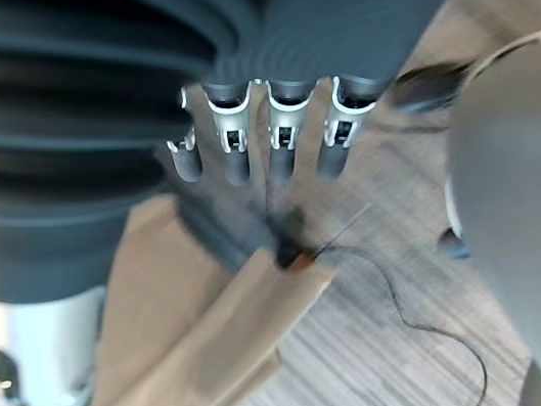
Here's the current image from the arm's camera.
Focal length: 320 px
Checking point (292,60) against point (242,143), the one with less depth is point (292,60).
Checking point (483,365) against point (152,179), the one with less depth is point (152,179).
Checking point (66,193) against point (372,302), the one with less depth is point (66,193).
